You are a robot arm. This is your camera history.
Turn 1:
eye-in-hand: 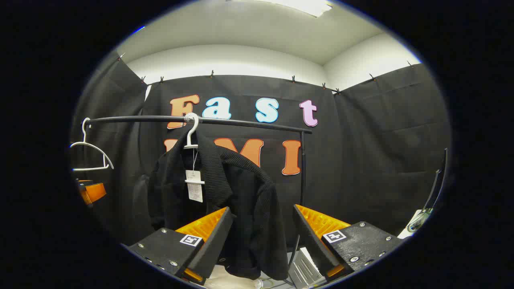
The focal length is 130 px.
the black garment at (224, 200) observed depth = 23 cm
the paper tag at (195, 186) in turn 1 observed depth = 30 cm
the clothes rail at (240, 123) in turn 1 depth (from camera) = 39 cm
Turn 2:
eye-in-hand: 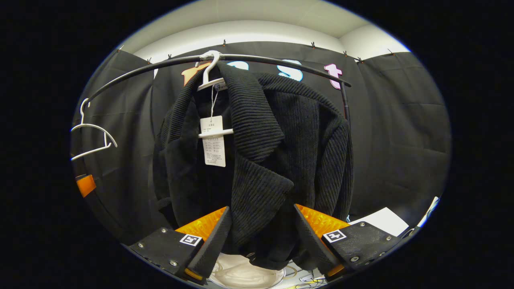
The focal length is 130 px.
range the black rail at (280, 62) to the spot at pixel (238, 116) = 24 cm
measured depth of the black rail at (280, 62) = 24 cm
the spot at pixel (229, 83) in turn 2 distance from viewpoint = 13 cm
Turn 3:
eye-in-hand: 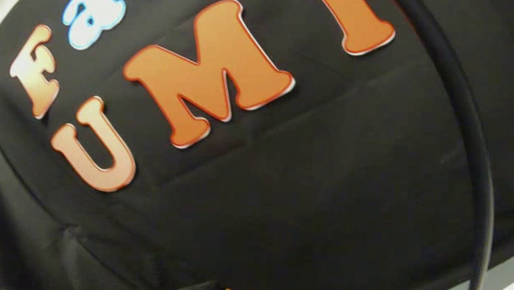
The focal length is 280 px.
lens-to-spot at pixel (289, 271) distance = 90 cm
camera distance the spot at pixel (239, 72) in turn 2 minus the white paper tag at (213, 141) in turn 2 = -7 cm
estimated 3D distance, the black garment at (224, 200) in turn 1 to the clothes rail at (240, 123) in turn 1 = 26 cm
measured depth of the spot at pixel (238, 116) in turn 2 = 12 cm
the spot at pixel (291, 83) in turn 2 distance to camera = 14 cm
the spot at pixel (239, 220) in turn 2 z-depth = 12 cm
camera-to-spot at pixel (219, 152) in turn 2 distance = 21 cm
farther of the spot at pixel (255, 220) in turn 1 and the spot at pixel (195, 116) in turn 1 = The spot at pixel (195, 116) in turn 1
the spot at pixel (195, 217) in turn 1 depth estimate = 29 cm
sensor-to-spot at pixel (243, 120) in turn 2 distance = 12 cm
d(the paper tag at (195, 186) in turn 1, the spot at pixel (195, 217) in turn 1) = 11 cm
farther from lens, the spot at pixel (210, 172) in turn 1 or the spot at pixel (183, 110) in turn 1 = The spot at pixel (183, 110) in turn 1
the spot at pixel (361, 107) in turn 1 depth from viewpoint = 99 cm
